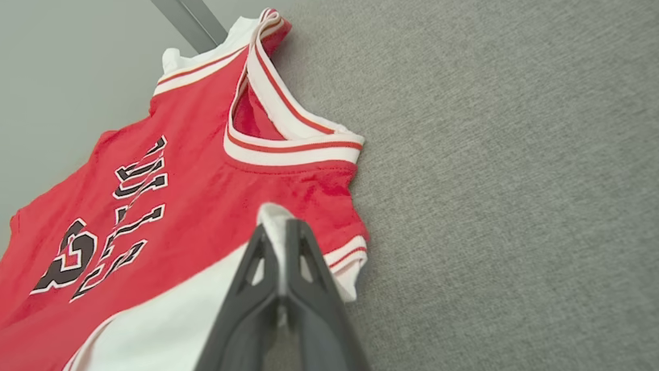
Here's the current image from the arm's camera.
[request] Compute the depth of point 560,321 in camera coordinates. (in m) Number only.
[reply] 0.147
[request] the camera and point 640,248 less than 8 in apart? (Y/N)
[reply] Y
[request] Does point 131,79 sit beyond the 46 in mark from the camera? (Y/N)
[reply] N
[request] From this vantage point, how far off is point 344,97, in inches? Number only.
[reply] 10.1
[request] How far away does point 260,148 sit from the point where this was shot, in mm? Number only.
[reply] 240
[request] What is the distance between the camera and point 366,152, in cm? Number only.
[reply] 22.1
